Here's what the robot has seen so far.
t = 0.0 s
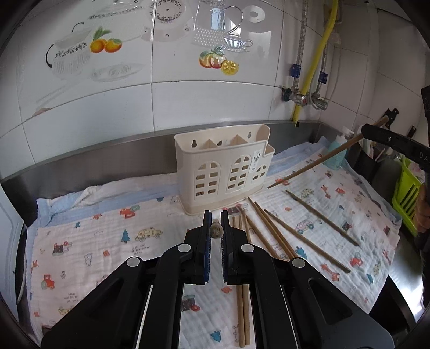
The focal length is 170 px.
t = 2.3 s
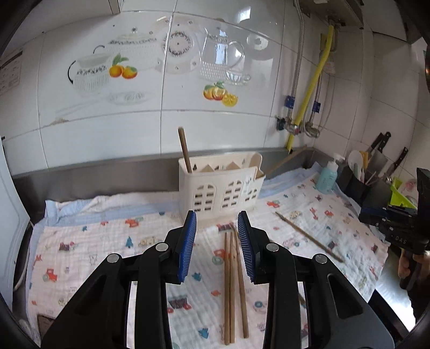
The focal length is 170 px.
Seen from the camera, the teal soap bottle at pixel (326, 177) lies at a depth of 522 millimetres.
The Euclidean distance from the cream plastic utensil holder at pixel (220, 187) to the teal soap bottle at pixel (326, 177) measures 454 millimetres.
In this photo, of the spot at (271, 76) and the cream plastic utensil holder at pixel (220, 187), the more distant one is the spot at (271, 76).
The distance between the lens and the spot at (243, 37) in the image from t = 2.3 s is 321 millimetres.
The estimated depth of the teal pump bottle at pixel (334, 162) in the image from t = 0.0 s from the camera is 483 millimetres.
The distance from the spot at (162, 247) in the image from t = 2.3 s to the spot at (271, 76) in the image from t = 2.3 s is 511 millimetres.
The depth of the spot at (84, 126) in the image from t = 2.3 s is 274 millimetres.
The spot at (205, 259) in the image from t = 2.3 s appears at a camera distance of 282 millimetres.
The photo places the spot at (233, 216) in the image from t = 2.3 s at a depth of 383 millimetres.
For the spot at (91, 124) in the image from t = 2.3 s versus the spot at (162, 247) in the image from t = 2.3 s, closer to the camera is the spot at (162, 247) in the image from t = 2.3 s.
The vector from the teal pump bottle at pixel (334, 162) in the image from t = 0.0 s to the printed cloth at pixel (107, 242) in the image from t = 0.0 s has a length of 685 millimetres.
